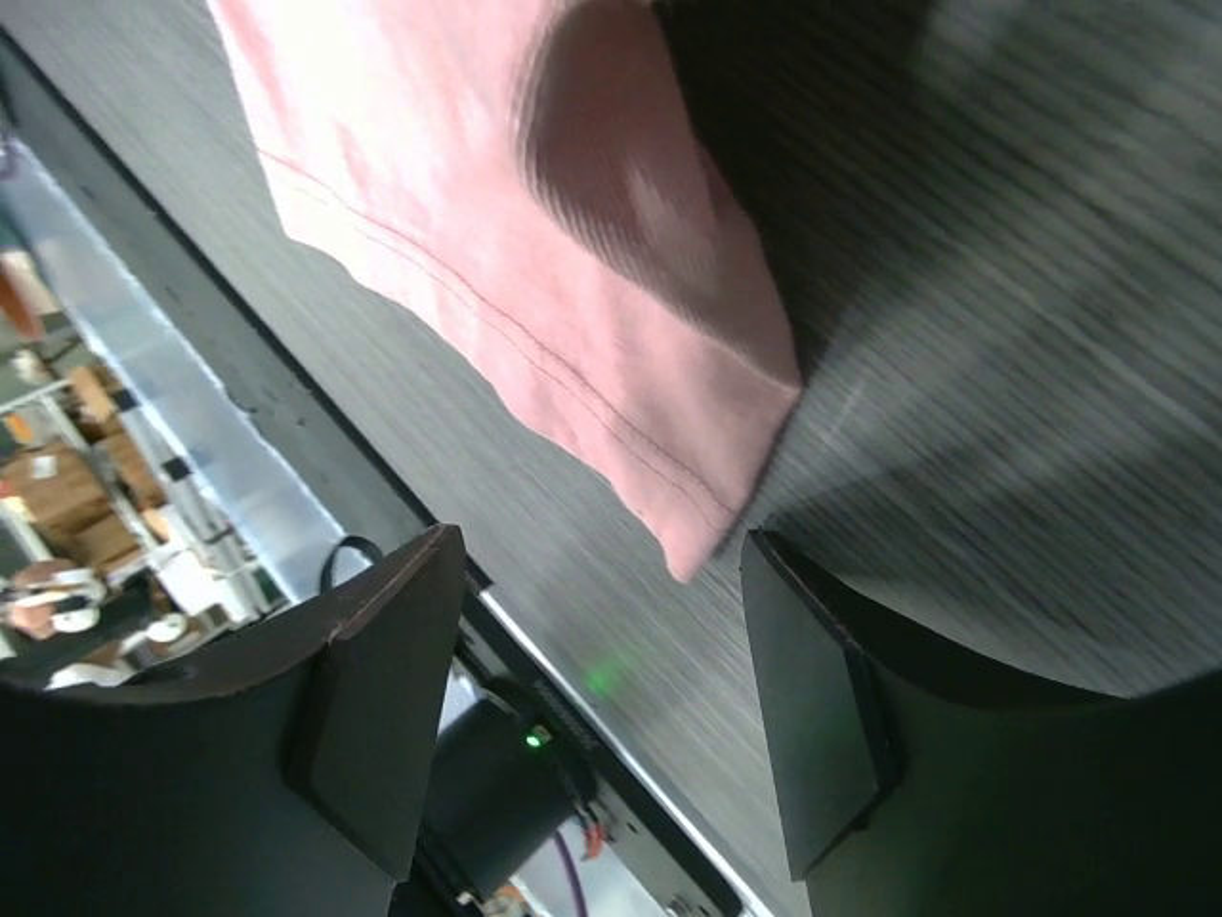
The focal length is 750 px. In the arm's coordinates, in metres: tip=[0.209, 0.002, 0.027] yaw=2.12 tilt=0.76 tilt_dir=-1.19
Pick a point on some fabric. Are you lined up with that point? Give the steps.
Fabric: at (489, 157)
Going straight down, the gripper lands at: (664, 495)
Offset right in the picture ≈ -0.048 m
Offset up in the picture ≈ 0.059 m
Picture right, in the arm's axes = (cos(yaw), sin(yaw)) = (cos(2.12), sin(2.12)) = (-0.522, 0.853)
Picture up, in the arm's axes = (-sin(yaw), cos(yaw)) = (-0.853, -0.522)
Move = offset right · picture right + offset up · picture up = -0.048 · (-0.522, 0.853) + 0.059 · (-0.853, -0.522) = (-0.025, -0.072) m
Target = tip + move = (0.209, 0.002) + (-0.025, -0.072) = (0.184, -0.070) m
Length of the move = √((-0.025)² + (-0.072)²) = 0.076 m
Lined up (within 0.02 m)? 0.076 ≥ 0.02, so no
